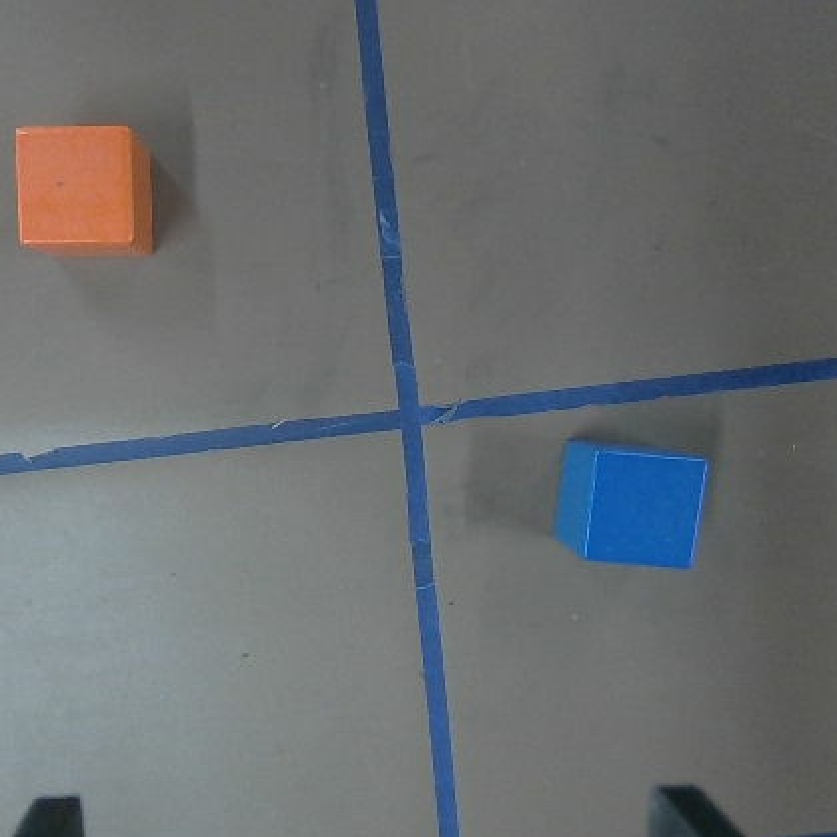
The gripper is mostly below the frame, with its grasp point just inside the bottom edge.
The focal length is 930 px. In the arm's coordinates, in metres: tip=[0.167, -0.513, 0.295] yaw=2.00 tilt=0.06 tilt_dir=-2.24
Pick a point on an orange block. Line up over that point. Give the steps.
Orange block: pixel (80, 172)
Spot straight below the gripper: (336, 561)
Gap right in the picture ≈ -0.104 m
Gap up in the picture ≈ 0.175 m
Picture right, in the arm's axes = (cos(yaw), sin(yaw)) = (cos(2.00), sin(2.00)) = (-0.416, 0.909)
Picture up, in the arm's axes = (-sin(yaw), cos(yaw)) = (-0.909, -0.416)
Move = gap right × picture right + gap up × picture up = -0.104 × (-0.416, 0.909) + 0.175 × (-0.909, -0.416) = (-0.116, -0.167) m
Target = tip + move = (0.167, -0.513) + (-0.116, -0.167) = (0.051, -0.680) m
Length of the move = √((-0.116)² + (-0.167)²) = 0.203 m
Lined up before moving (within 0.02 m)? 0.203 ≥ 0.02, so no
